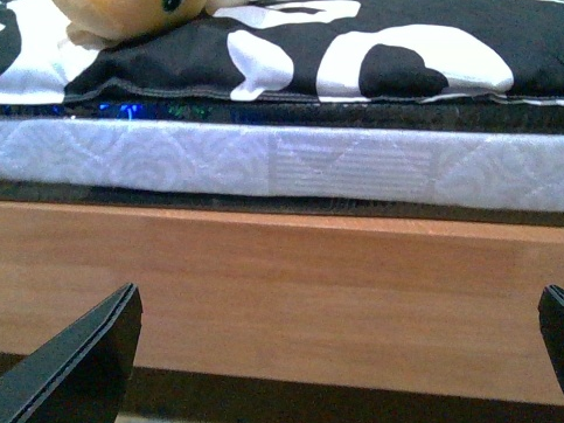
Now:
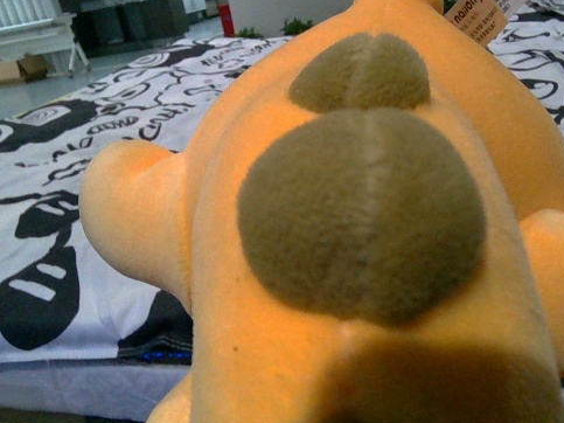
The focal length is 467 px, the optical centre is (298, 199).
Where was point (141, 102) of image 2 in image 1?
out of view
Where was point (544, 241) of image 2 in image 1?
out of view
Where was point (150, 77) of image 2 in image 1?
out of view
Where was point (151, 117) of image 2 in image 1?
out of view
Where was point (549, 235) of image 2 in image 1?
out of view
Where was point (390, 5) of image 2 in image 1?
out of view
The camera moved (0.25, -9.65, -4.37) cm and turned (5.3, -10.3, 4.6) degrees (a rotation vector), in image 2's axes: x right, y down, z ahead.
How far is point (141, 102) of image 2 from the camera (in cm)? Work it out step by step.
Match in image 1: out of view, so can't triangulate
Estimated depth: about 88.4 cm
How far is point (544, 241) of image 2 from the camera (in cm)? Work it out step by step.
Match in image 1: out of view, so can't triangulate
Estimated depth: about 11.1 cm
